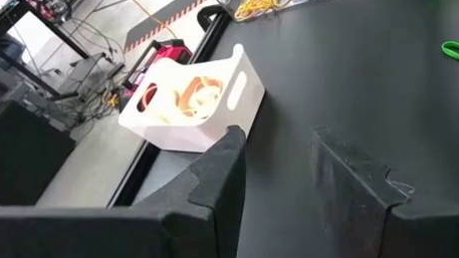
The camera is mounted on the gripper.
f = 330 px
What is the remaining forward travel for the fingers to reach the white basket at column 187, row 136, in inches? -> That'd be 11.1 in.
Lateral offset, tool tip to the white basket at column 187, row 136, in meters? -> About 0.092 m left, I think.
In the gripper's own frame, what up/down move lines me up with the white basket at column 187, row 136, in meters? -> Go 0.156 m down.
